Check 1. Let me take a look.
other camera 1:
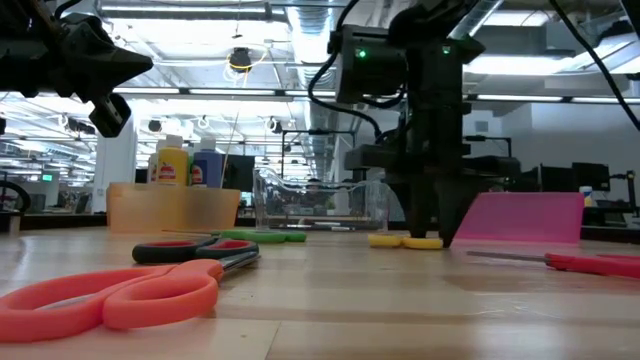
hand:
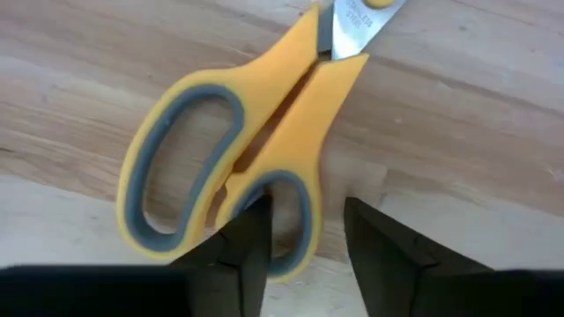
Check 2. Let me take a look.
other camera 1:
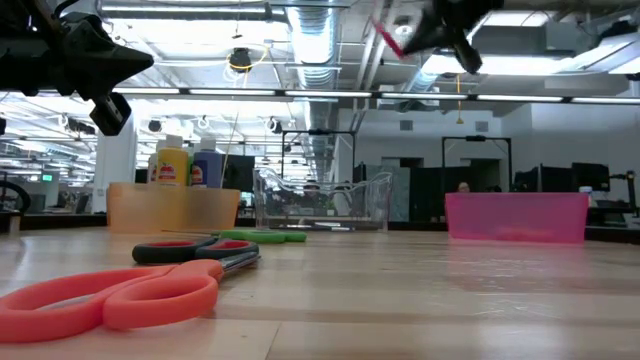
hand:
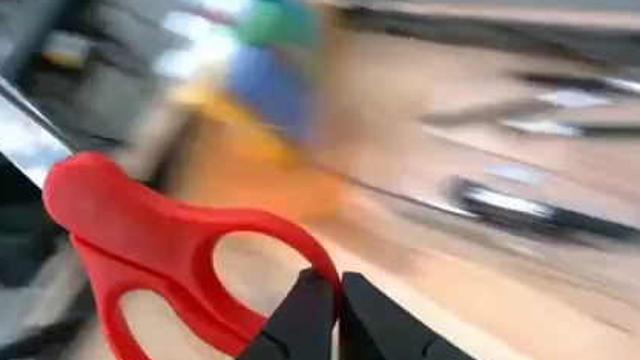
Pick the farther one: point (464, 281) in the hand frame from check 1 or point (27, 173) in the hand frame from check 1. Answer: point (27, 173) in the hand frame from check 1
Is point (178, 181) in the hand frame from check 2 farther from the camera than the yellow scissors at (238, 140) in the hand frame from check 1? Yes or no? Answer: yes
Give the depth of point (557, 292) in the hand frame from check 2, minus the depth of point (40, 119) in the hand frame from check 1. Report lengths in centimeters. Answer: 26.4
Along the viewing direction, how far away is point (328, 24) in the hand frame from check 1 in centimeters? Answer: 7.6
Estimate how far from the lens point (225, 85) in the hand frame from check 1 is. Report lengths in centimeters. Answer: 7.8
